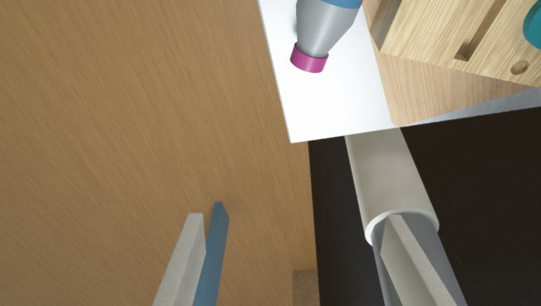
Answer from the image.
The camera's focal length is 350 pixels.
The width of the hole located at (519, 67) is 1.3 cm.
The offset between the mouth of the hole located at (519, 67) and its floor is 0.4 cm.
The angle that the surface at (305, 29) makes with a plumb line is 45°.
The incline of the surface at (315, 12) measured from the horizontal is 27°.
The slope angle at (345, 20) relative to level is 32°.
